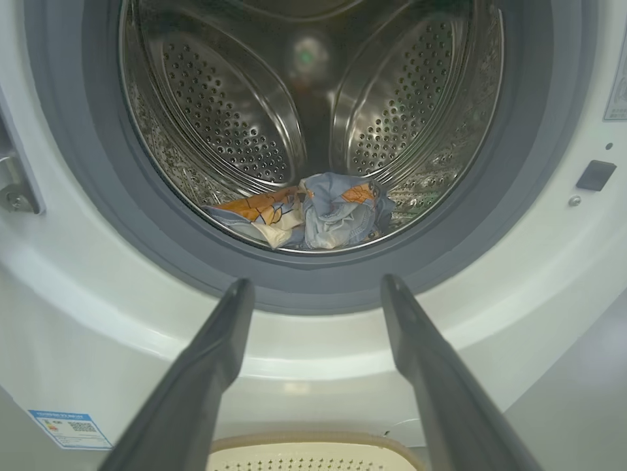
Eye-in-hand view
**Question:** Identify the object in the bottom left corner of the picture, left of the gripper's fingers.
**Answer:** It is a blue and white label stuck on the front of the machine.

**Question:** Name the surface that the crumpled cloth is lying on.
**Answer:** The inside of a metal washing machine drum

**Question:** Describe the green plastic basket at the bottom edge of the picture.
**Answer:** It's not green; it's beige or cream, with small holes.

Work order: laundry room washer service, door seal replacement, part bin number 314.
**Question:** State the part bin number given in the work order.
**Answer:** Bin number 314

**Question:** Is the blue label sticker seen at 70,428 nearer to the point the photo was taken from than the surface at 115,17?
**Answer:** no

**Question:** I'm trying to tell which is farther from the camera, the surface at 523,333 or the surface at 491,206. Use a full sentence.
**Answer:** For the surface at 523,333 versus the surface at 491,206, the deeper object is the surface at 523,333.

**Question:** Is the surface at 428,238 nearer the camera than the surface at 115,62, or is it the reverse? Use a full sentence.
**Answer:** Of the surface at 428,238 and the surface at 115,62, nearest the camera position is the surface at 115,62.

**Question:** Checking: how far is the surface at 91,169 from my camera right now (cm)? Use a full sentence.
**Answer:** In this image, the depth of the surface at 91,169 is roughly 18.6 centimetres.

